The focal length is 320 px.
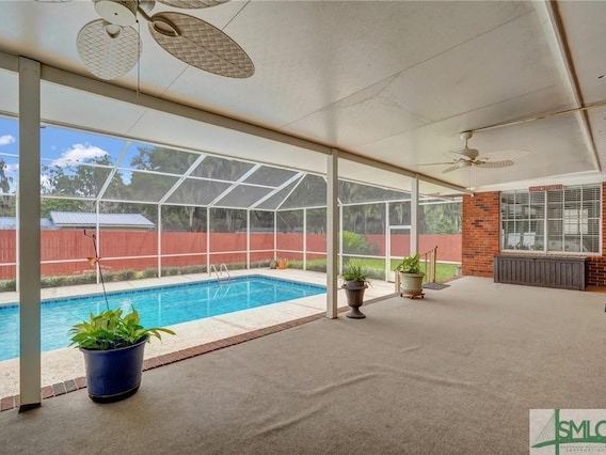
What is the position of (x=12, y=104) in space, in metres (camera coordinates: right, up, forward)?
(-2.78, 1.18, 3.01)

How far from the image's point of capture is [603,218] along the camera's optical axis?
759 cm

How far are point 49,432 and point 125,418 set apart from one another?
455mm

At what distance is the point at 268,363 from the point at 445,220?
9.59 m

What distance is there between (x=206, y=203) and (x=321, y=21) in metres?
9.15

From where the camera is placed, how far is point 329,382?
112 inches

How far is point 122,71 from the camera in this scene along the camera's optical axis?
6.04 ft

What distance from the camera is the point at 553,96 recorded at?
10.4 ft

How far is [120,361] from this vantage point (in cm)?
256

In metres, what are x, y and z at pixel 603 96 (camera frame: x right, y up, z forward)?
(2.94, 1.28, 3.18)

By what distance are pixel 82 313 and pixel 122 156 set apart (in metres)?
3.43

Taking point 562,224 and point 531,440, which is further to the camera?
point 562,224

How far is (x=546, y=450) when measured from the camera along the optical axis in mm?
2036

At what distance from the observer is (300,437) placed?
2.11 m

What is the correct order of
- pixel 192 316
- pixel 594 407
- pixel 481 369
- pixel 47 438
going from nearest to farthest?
1. pixel 47 438
2. pixel 594 407
3. pixel 481 369
4. pixel 192 316

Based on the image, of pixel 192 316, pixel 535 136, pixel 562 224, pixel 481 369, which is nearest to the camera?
pixel 481 369

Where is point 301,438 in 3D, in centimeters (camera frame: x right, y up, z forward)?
(-1, -139, 210)

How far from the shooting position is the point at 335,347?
3704 mm

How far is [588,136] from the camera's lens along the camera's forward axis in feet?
14.5

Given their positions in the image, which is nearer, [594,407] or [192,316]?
[594,407]

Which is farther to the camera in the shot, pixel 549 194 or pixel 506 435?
pixel 549 194

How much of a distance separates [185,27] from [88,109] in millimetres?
2398

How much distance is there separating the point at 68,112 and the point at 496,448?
4626 mm
